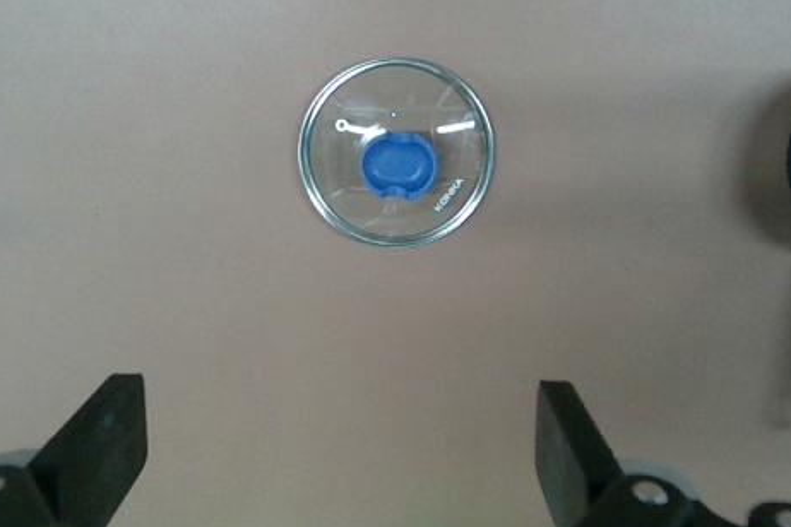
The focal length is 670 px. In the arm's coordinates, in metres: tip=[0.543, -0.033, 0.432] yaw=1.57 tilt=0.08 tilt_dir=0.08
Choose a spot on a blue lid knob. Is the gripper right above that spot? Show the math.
Blue lid knob: at (399, 165)
Where the gripper would land: (368, 168)
Gap right in the image ≈ 0.025 m
Gap up in the image ≈ 0.004 m
Image right, in the arm's axes = (cos(yaw), sin(yaw)) = (cos(1.57), sin(1.57)) = (0.001, 1.000)
Image up, in the arm's axes = (-sin(yaw), cos(yaw)) = (-1.000, 0.001)
Move = gap right · image right + gap up · image up = 0.025 · (0.001, 1.000) + 0.004 · (-1.000, 0.001) = (-0.004, 0.025) m
New position = tip + move = (0.543, -0.033) + (-0.004, 0.025) = (0.539, -0.008) m
Distance to move = √((-0.004)² + 0.025²) = 0.025 m
Lined up (within 0.02 m)? 0.025 ≥ 0.02, so no
